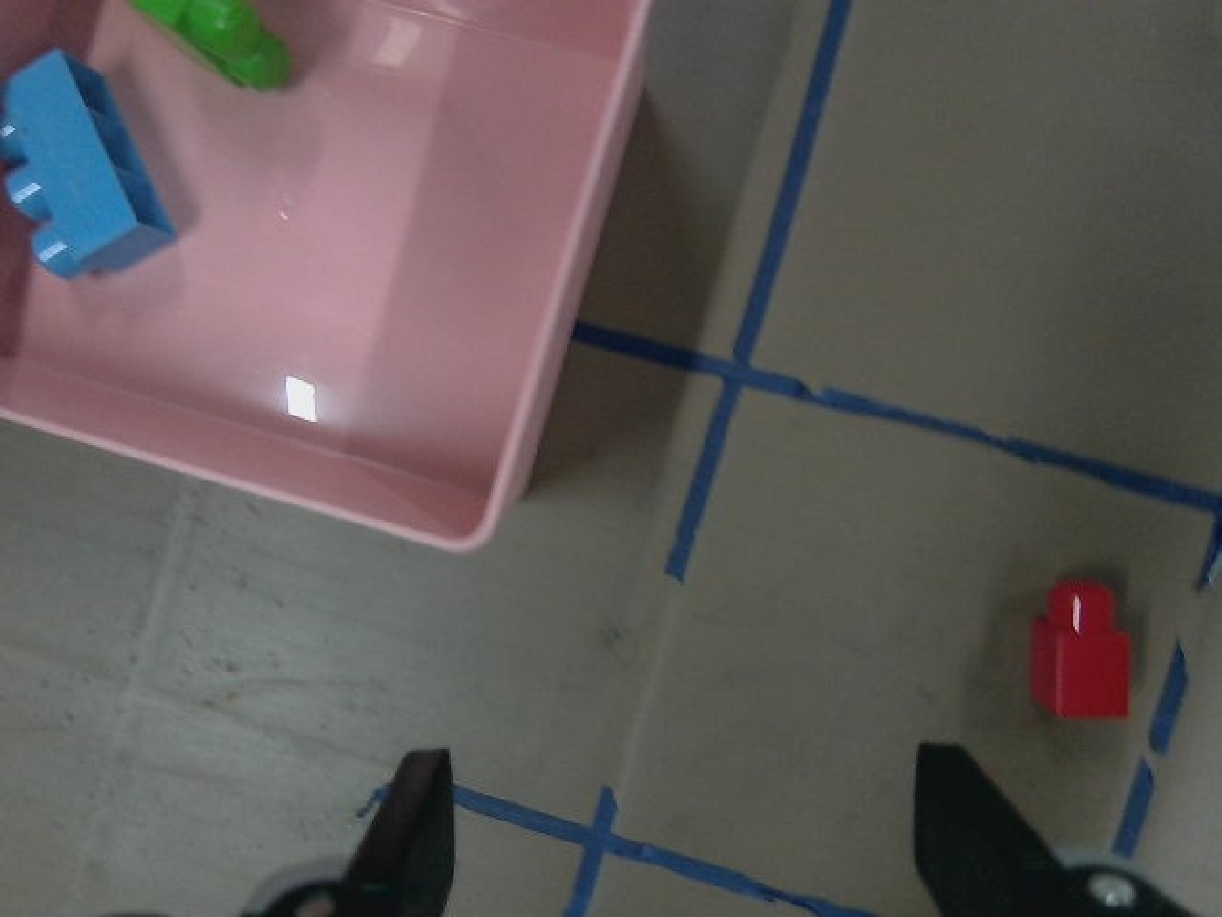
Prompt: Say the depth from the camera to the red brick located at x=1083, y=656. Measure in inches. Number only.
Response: 15.1

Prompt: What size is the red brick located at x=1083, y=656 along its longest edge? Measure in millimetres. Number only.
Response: 60

